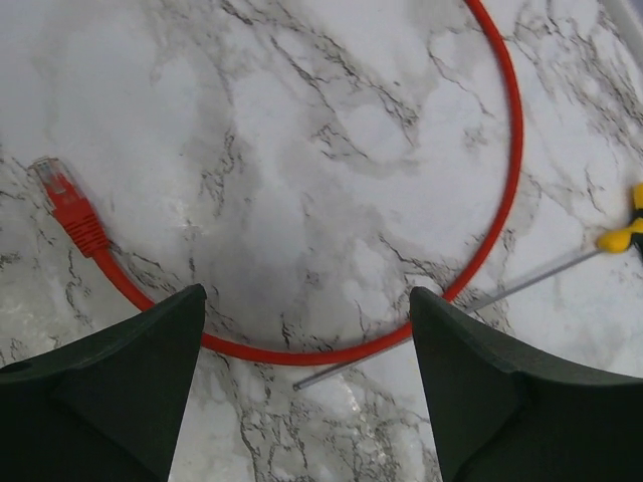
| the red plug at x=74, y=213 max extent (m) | 0.045 |
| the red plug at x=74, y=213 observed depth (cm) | 16.0 |
